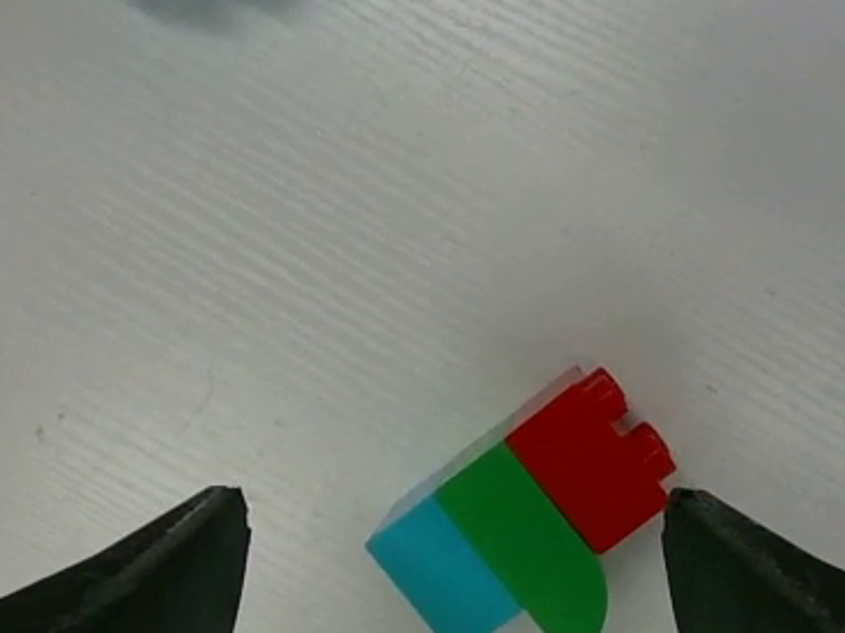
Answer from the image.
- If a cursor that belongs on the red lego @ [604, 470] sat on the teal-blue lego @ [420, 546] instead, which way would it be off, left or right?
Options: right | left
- left
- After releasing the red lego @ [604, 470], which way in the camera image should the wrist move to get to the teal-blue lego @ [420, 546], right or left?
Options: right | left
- left
